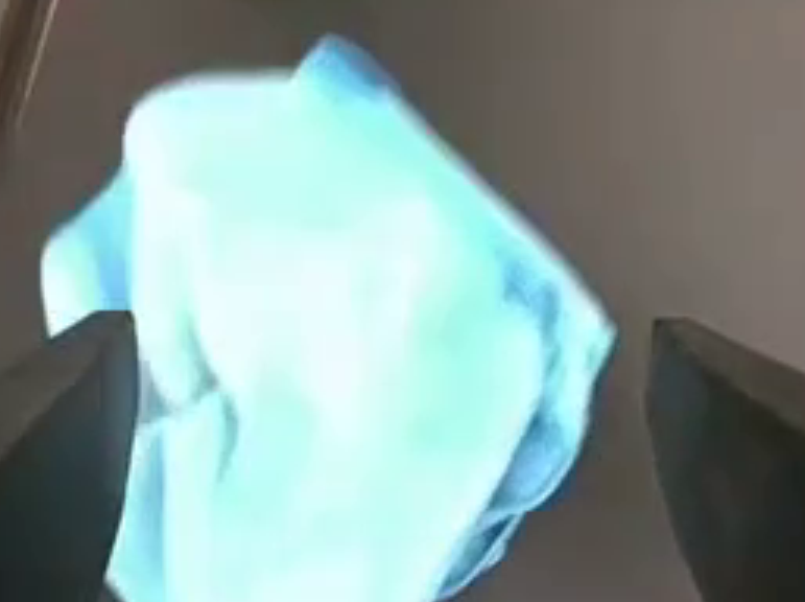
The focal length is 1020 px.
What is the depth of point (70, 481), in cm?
8.1
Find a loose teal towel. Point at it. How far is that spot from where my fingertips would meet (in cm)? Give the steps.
Where the fingertips would meet: at (405, 351), depth ≈ 10.9 cm
Loose teal towel: at (333, 362), depth ≈ 29.0 cm
Ahead = object depth - fingertip depth = 29.0 - 10.9 = 18.1 cm
Right of the fingertips ≈ -0.3 cm
Down from the fingertips ≈ 3.4 cm
Distance = sqrt(ahead^2 + right^2 + down^2) = sqrt(18.1^2 + (-0.3)^2 + 3.4^2) = 18.4 cm
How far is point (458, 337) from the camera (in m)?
0.287
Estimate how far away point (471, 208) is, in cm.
31.1
